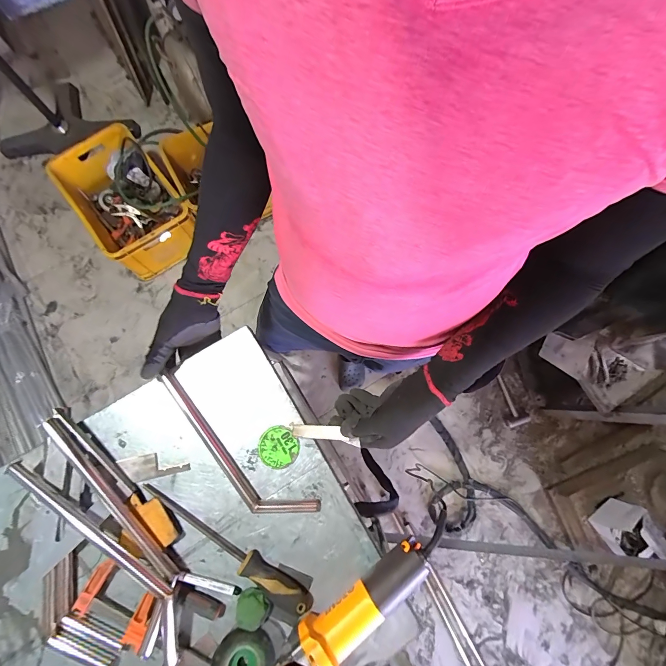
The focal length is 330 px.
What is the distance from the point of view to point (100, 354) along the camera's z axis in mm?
1458

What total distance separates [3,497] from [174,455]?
0.266m

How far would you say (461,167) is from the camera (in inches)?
8.02

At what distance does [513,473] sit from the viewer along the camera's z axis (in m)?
1.405

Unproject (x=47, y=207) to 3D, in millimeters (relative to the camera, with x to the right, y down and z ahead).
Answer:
(-1422, -624, 1646)

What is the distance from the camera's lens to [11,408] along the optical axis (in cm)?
140.8

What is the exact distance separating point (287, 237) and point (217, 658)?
0.580 meters

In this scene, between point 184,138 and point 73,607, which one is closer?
point 73,607

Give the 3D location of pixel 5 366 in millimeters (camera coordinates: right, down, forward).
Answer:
(-1405, 142, 1416)

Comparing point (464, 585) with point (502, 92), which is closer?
point (502, 92)

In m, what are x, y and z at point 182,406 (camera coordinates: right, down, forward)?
(-0.254, 0.123, 0.555)

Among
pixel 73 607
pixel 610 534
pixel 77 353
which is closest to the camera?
pixel 73 607

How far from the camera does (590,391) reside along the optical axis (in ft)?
3.548

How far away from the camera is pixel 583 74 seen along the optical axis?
15.1cm

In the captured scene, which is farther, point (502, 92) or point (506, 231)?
point (506, 231)

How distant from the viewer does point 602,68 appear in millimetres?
147

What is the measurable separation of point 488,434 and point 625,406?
0.483m

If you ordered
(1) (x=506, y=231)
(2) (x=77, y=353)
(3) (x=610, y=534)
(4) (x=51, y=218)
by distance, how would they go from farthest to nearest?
(4) (x=51, y=218)
(2) (x=77, y=353)
(3) (x=610, y=534)
(1) (x=506, y=231)

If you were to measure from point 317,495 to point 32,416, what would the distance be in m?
1.519

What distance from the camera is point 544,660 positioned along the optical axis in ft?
4.146

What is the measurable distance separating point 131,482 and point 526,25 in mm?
665

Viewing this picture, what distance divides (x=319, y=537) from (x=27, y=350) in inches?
63.94

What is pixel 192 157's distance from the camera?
154.5 cm
